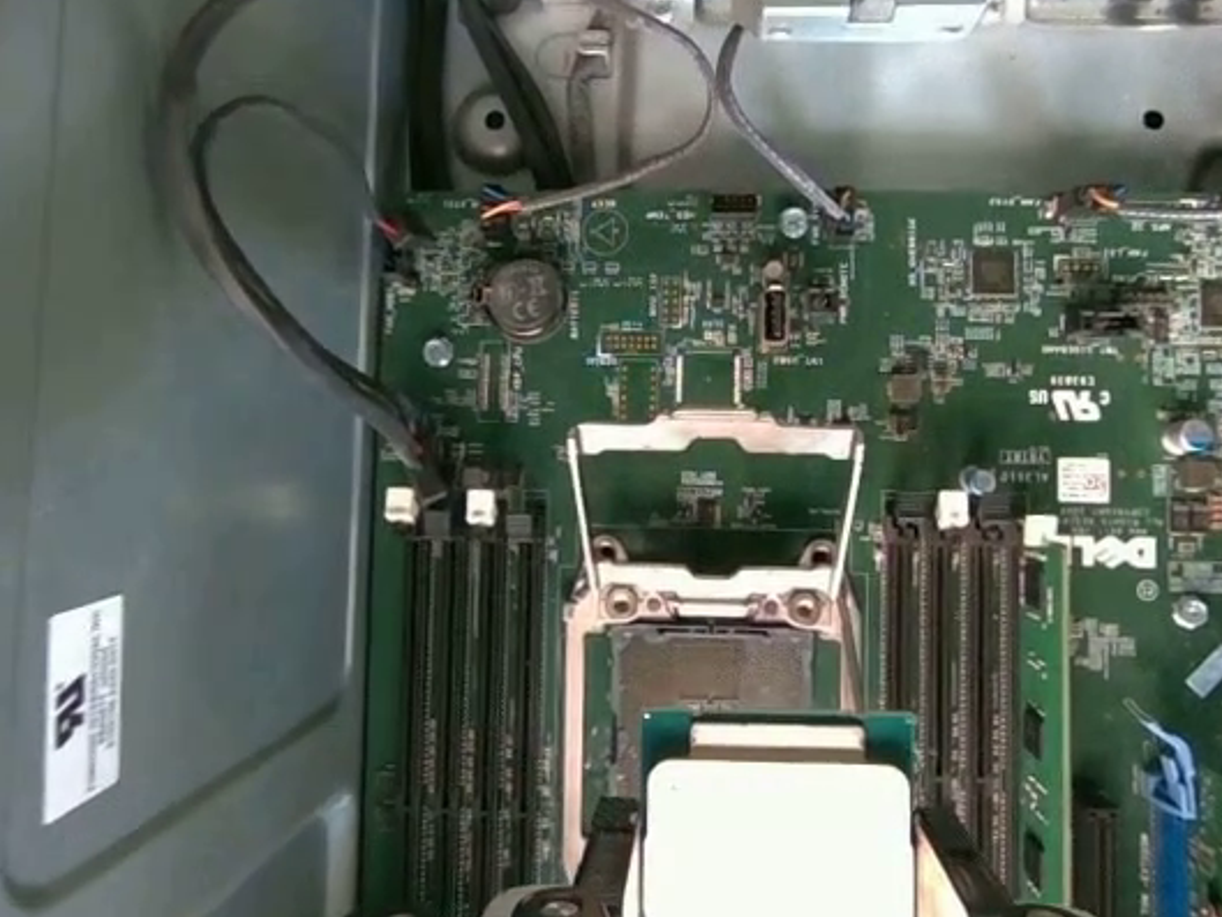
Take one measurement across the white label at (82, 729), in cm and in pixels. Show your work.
True size ≈ 3.0 cm
Edge pixels: (81, 805), (85, 607)
Size in pixels = √((85 − 81)² + (805 − 607)²) = 198 px
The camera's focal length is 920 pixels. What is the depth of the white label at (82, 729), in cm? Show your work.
Depth = focal length × true size ÷ size in pixels = 920 × 3.0 ÷ 198 = 13.9 cm
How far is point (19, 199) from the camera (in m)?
0.121
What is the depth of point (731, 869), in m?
0.147
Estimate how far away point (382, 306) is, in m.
0.249
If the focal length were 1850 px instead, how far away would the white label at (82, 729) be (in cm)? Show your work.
Depth = focal length × true size ÷ size in pixels = 1850 × 3.0 ÷ 198 = 28.0 cm
